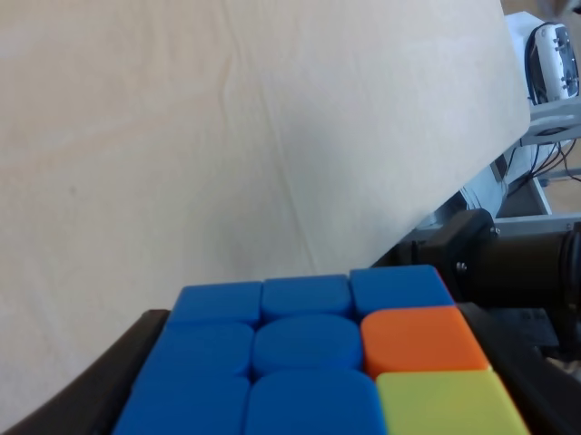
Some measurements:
1. Is the spot at pixel x=226, y=32 less than 20 centimeters out from the lens? Write 1 for yes and 0 for no.
0
2. Guess how far the spot at pixel x=333, y=69 is from the lens.
50.2 centimeters
3. Is the gap between the camera and the spot at pixel x=475, y=342 smaller than 4 centimeters? Write 1 for yes and 0 for no.
0
4. What distance is the spot at pixel x=546, y=280 from the camera at?
42.7 centimeters
5. Distance of the spot at pixel x=546, y=280 relative to the spot at pixel x=475, y=342?
37.9 centimeters
6. For this image, is the spot at pixel x=411, y=15 less than 40 centimeters away from the camera? Write 1 for yes and 0 for no.
0
7. From this vantage point, how far off is the spot at pixel x=306, y=365?
8.3 centimeters
8. Is the separation between the spot at pixel x=344, y=355 and the camera under 4 centimeters? Write 1 for yes and 0 for no.
0
